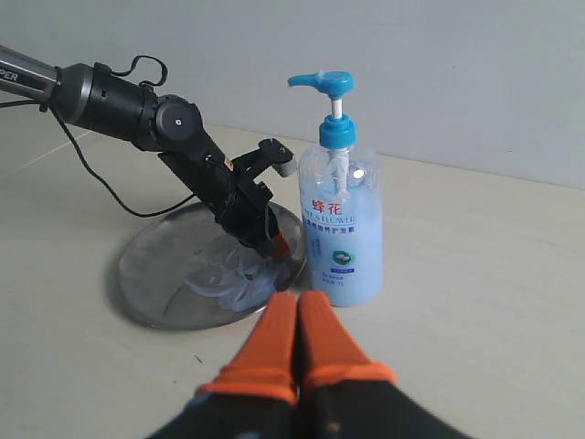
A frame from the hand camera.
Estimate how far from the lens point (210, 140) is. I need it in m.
0.484 m
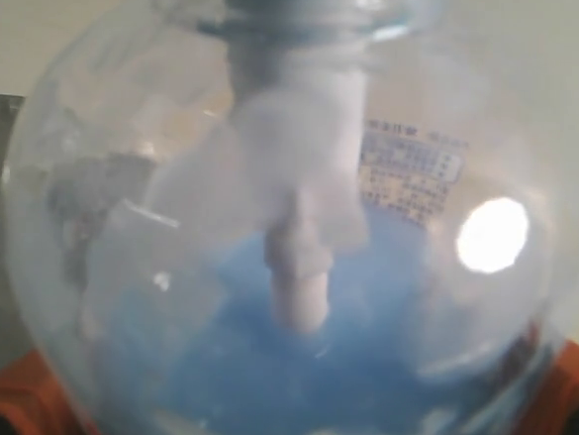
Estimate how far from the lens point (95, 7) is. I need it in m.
0.488 m
